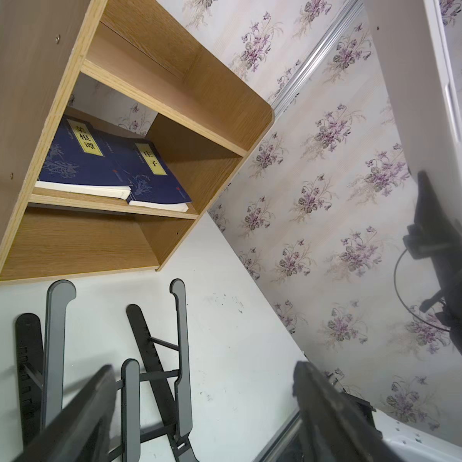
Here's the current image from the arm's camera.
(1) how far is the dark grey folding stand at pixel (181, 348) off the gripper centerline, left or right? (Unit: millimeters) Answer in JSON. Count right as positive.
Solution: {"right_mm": -42}
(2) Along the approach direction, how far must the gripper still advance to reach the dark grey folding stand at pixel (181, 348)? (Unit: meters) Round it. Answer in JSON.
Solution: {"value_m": 0.21}
